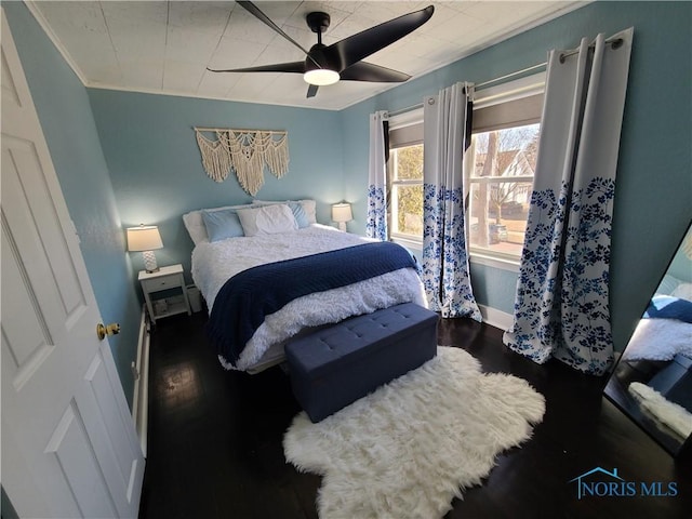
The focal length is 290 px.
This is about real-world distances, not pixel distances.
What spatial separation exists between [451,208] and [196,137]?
293cm

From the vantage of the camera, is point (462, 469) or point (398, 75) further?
point (398, 75)

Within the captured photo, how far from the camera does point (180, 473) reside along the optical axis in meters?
1.46

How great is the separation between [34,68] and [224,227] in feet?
6.55

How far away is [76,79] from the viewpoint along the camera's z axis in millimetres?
2334

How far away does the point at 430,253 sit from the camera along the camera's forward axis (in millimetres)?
3072

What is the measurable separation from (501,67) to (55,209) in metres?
2.88

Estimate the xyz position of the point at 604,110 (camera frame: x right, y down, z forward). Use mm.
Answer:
(1590, -913, 1794)

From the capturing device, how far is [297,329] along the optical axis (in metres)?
1.92

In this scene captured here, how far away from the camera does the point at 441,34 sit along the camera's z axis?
2.13 metres

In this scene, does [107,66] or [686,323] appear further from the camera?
[107,66]

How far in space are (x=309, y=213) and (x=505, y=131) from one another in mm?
2466

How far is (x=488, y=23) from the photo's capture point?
2020 millimetres

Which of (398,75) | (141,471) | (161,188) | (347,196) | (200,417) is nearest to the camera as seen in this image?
(141,471)

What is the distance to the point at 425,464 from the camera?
142cm

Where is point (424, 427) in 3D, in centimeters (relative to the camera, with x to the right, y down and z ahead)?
(44, 93, 162)

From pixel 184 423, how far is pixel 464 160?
289cm

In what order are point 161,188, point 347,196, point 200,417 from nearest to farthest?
point 200,417 < point 161,188 < point 347,196

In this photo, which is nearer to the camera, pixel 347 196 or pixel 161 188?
pixel 161 188

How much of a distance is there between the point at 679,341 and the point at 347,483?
75.2 inches

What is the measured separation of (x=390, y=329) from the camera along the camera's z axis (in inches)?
75.6

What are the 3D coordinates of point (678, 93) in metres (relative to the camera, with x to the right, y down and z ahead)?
(1.78, -0.89, 1.56)

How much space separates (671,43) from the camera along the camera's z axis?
155 cm
